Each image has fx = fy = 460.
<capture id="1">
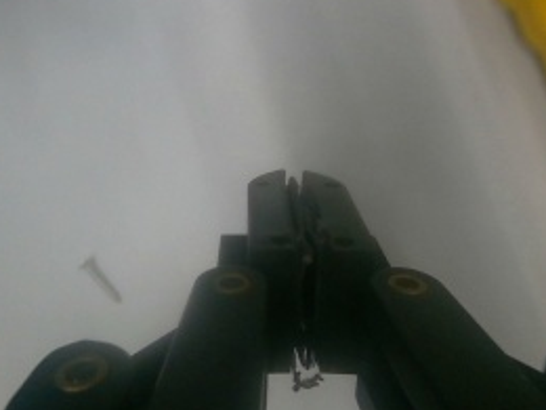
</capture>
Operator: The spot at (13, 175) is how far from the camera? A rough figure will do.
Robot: approx. 8 inches
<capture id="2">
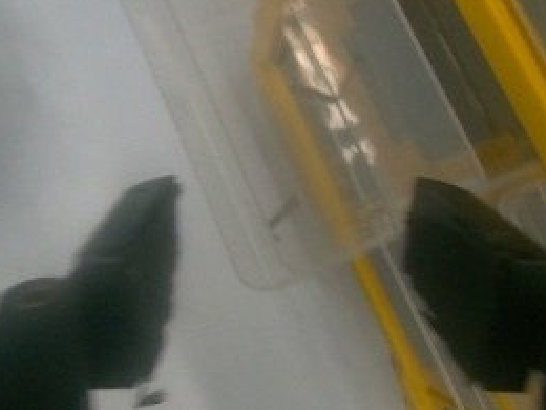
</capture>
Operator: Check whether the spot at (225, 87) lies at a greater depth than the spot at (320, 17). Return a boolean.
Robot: true
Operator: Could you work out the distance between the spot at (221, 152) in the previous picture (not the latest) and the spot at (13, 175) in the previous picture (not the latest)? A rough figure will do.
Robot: approx. 4 inches
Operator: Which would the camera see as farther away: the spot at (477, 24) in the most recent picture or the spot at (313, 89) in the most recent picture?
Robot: the spot at (313, 89) in the most recent picture
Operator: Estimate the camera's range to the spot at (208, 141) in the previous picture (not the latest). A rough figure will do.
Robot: approx. 9 inches
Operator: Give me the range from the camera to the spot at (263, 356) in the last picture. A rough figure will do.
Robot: approx. 12 inches
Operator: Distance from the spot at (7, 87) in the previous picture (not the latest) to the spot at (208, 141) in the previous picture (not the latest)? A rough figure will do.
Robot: approx. 4 inches
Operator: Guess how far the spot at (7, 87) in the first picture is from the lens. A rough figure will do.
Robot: approx. 8 inches
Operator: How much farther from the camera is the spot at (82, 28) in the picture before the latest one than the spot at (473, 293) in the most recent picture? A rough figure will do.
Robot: 5 inches
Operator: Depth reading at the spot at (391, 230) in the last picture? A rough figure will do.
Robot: approx. 5 inches
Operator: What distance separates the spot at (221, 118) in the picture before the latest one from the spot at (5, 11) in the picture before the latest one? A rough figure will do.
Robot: approx. 5 inches
